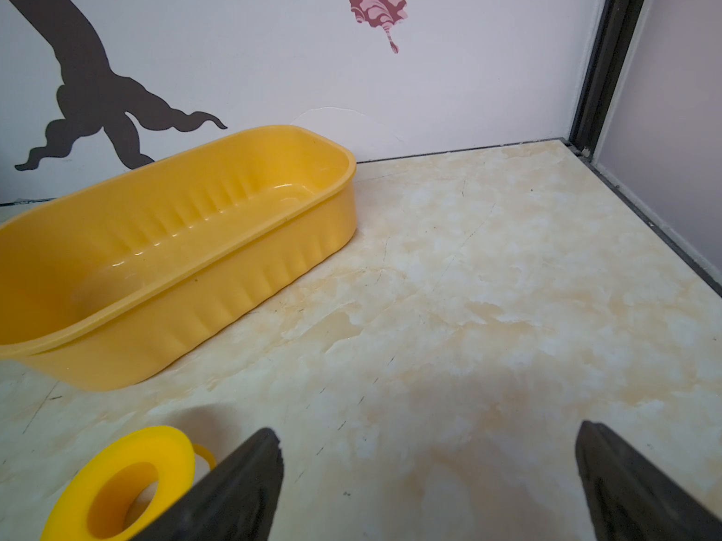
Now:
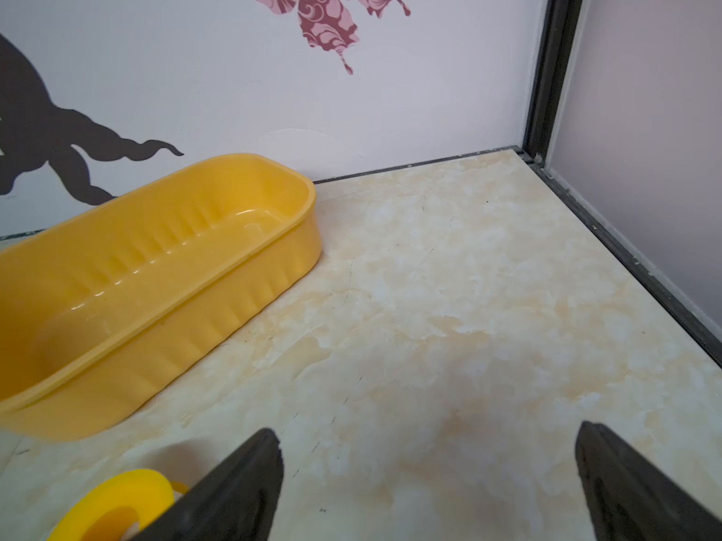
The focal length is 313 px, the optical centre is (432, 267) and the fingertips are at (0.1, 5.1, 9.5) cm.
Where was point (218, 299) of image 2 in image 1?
[251, 263]
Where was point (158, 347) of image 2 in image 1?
[189, 305]
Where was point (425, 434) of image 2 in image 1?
[461, 425]
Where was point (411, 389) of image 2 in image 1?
[446, 376]
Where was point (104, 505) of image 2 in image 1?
[124, 459]
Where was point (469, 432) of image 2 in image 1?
[510, 428]
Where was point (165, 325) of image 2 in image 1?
[199, 284]
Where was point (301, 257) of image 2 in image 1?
[336, 231]
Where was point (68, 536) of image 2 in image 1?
[88, 486]
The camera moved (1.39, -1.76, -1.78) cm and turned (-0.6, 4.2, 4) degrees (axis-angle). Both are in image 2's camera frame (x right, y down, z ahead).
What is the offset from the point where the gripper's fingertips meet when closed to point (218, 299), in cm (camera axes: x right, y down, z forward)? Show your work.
In image 1: (251, 263)
Lens distortion: small, but non-square pixels can throw off triangulation
Depth ≈ 22.8 cm
Right of the camera ≈ -15.6 cm
Down from the camera ≈ 2.1 cm
From the fingertips = (right, down, depth) − fingertips = (-15.6, 2.1, 22.8) − (0.1, 5.1, 9.5) = (-15.7, -3.0, 13.3) cm
Between the fingers? no
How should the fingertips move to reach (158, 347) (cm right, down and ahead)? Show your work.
In image 1: (189, 305)
Lens distortion: small, but non-square pixels can throw off triangulation
Depth ≈ 20.6 cm
Right of the camera ≈ -18.1 cm
Down from the camera ≈ 4.9 cm
From the fingertips = (right, down, depth) − fingertips = (-18.1, 4.9, 20.6) − (0.1, 5.1, 9.5) = (-18.2, -0.2, 11.1) cm
Between the fingers? no
